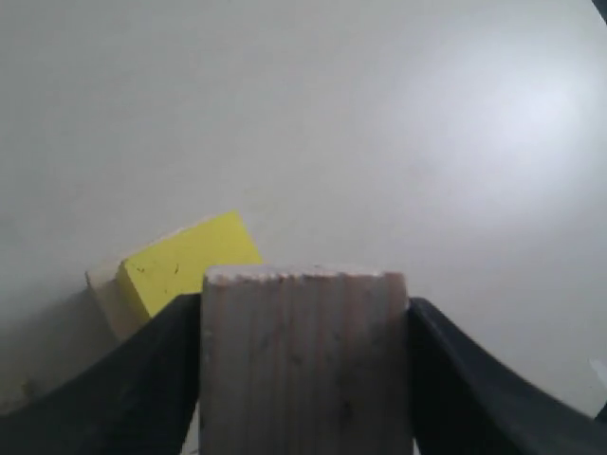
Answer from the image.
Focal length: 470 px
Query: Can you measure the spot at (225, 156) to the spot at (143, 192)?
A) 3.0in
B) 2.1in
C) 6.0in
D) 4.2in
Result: A
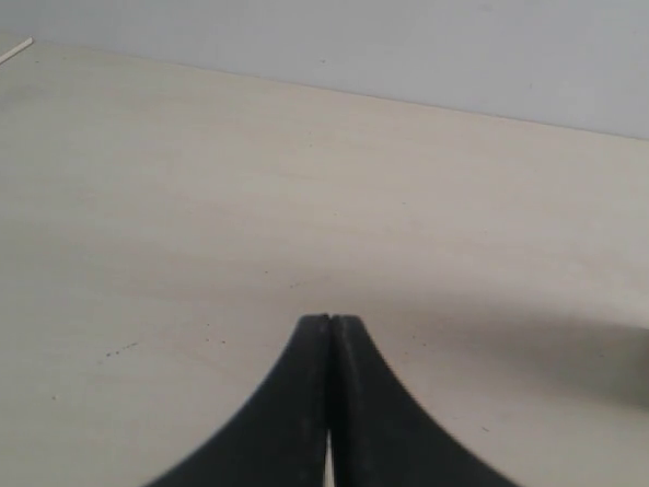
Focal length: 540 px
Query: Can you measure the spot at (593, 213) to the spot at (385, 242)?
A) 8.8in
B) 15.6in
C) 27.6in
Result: A
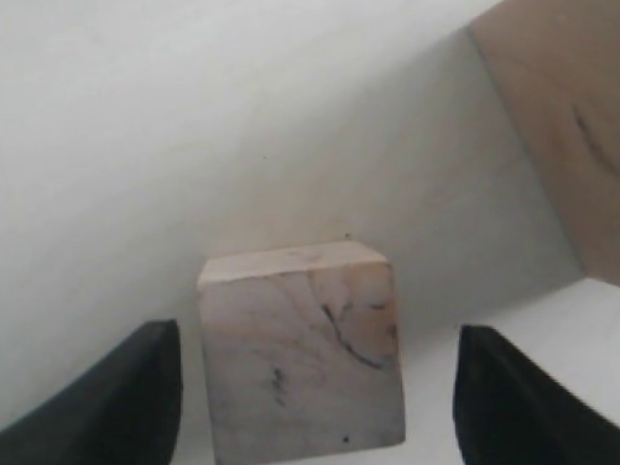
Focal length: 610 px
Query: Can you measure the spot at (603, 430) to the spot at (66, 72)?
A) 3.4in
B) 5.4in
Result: B
